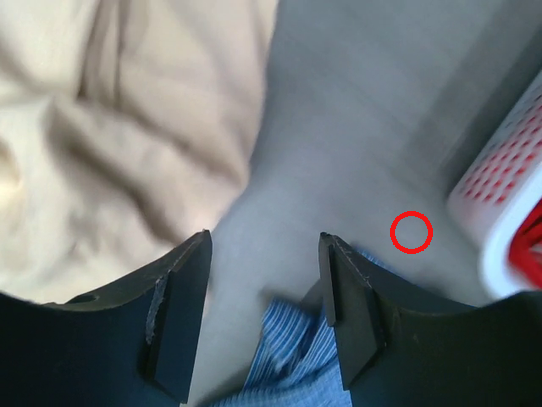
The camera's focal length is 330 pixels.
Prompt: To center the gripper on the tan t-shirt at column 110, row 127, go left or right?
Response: left

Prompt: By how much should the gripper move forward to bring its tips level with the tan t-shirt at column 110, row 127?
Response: 0.089 m

